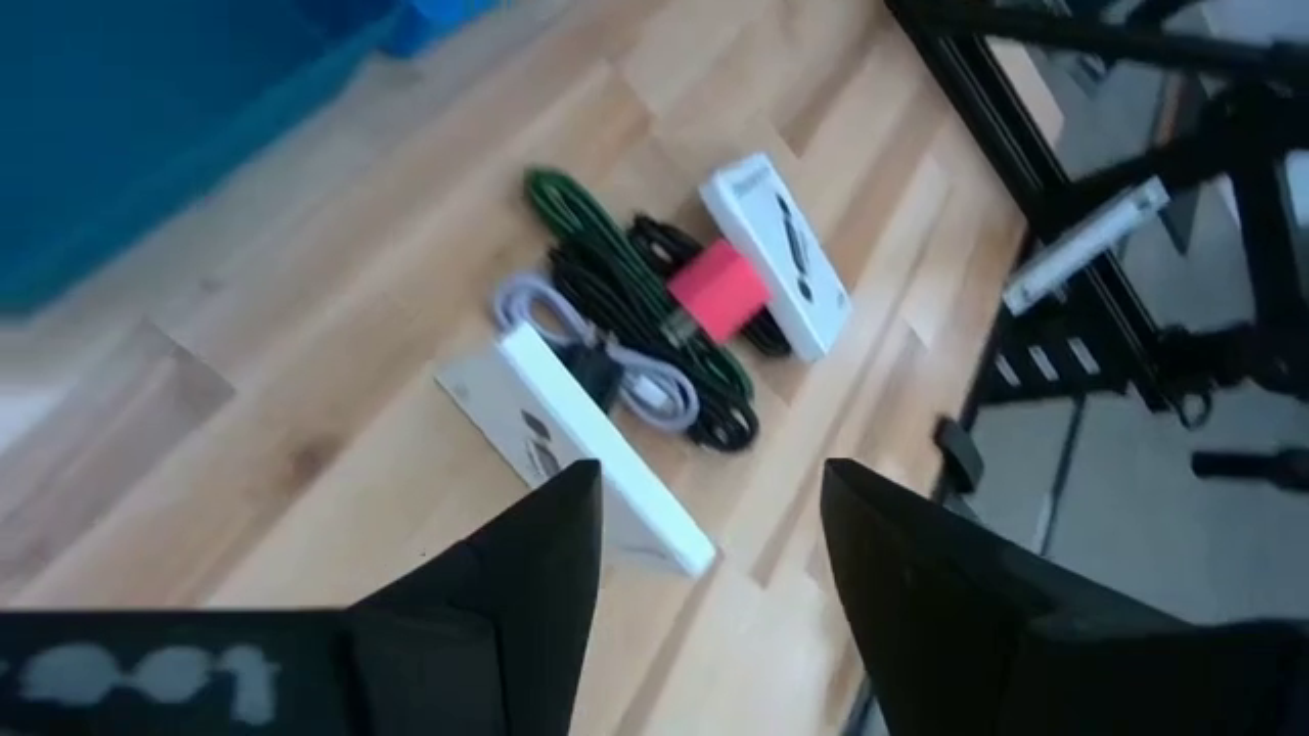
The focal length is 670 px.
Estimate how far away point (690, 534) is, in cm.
25.2
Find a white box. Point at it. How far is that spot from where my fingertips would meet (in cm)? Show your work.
Where the fingertips would meet: pixel (720, 490), depth: about 11.0 cm
White box: pixel (747, 197), depth: about 37.2 cm
Forward = object depth - fingertip depth = 37.2 - 11.0 = 26.2 cm
Right of the fingertips: about 4.0 cm
Down from the fingertips: about -11.9 cm
Distance = sqrt(forward^2 + right^2 + down^2) = sqrt(26.2^2 + 4.0^2 + (-11.9)^2) = 29.1 cm
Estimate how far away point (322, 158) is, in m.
0.28
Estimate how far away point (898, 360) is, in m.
0.49
